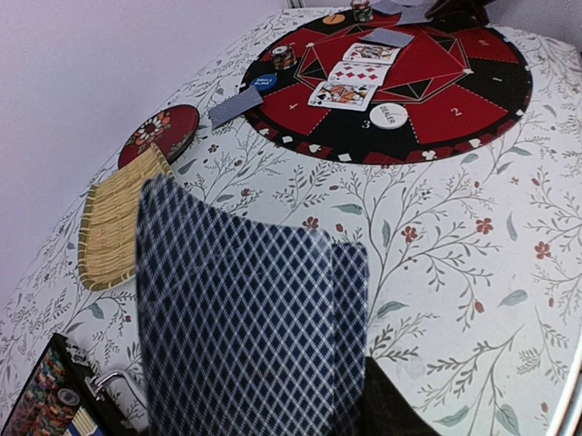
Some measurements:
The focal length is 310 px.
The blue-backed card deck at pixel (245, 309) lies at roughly 0.067 metres from the camera.
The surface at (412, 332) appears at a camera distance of 0.219 metres.
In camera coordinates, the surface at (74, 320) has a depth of 0.325 metres.
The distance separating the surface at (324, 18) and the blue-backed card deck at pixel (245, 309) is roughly 0.676 metres.
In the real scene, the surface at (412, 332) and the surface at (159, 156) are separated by 0.364 metres, point to point.
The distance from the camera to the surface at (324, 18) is 0.572 metres.
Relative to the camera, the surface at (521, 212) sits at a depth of 0.239 metres.
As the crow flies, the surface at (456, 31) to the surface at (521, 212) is 0.387 metres.
